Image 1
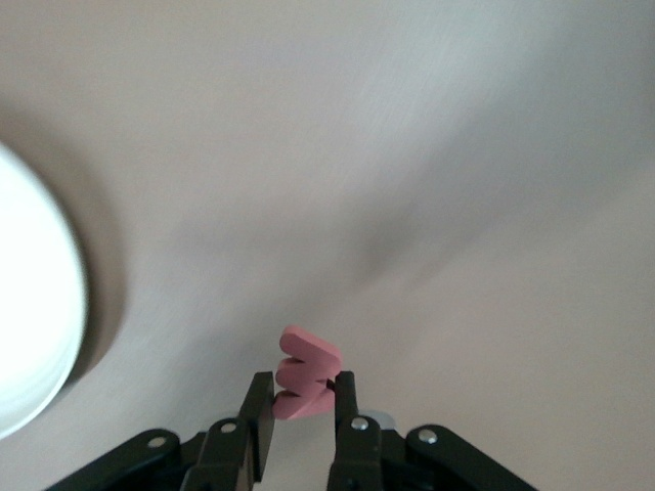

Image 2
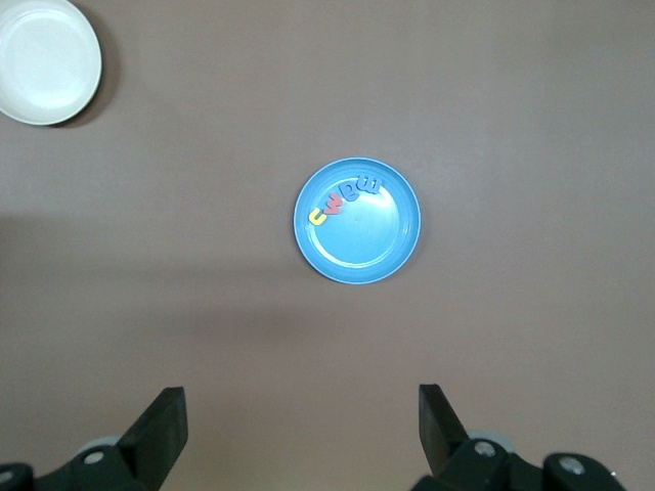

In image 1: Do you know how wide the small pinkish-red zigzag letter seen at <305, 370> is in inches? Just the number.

0.9

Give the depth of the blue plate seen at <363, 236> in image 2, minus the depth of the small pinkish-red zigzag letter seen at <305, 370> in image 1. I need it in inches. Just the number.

19.1

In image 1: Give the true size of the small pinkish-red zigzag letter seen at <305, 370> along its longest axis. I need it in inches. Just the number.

1.3

